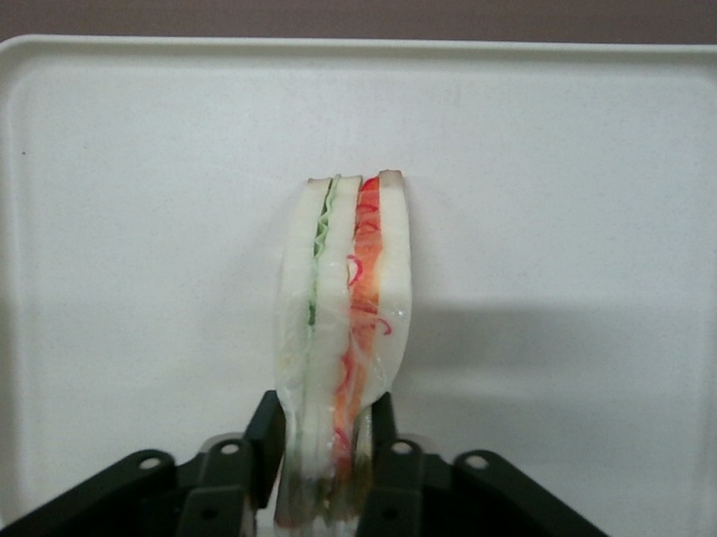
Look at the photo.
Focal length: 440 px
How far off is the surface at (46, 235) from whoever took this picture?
22.0 centimeters
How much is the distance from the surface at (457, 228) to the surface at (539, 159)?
5.1 centimeters
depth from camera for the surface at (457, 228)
21.3 centimeters
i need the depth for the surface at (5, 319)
22.5 centimeters
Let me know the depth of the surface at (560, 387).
21.9 centimeters
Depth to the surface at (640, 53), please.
20.1 centimeters
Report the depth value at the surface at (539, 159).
20.9 centimeters
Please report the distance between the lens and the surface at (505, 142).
20.9 centimeters
